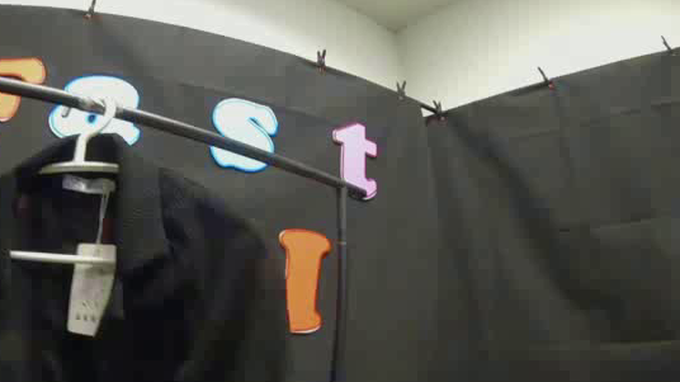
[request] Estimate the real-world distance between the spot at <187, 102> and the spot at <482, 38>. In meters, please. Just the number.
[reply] 1.78
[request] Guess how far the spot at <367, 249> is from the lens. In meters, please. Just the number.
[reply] 1.26
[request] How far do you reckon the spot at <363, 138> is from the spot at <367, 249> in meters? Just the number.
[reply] 0.41
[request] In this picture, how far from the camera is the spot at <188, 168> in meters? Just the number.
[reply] 0.98
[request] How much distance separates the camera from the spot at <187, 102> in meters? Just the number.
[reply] 1.04
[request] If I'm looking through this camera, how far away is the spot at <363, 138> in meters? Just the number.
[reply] 1.38
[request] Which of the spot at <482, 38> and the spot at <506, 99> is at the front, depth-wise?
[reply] spot at <506, 99>
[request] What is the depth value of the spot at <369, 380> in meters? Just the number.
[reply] 1.15
